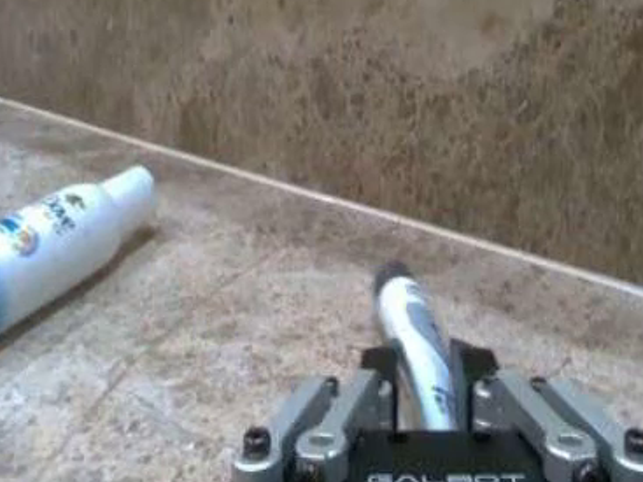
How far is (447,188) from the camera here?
32.3cm

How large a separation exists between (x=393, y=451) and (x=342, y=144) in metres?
0.239

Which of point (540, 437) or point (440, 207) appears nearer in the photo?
point (540, 437)

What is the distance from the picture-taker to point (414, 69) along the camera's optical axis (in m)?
0.314

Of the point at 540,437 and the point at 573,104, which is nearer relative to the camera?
the point at 540,437

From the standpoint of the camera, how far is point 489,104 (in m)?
0.293

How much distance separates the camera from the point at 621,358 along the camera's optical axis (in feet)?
0.785

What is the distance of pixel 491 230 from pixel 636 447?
0.196m

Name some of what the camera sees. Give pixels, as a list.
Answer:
- white stick (410,335)

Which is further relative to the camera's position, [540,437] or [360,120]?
[360,120]

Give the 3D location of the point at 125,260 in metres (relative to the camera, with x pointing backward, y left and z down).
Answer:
(-0.346, 0.111, 0.007)

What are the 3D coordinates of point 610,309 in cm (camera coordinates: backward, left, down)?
(-26.5, -14.1, 2.6)

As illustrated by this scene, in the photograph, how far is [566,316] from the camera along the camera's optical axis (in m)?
0.265

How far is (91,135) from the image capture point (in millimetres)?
508

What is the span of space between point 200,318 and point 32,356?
0.246ft

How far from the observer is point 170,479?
0.223m

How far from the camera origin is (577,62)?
0.259 meters

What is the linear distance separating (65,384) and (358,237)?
157 mm
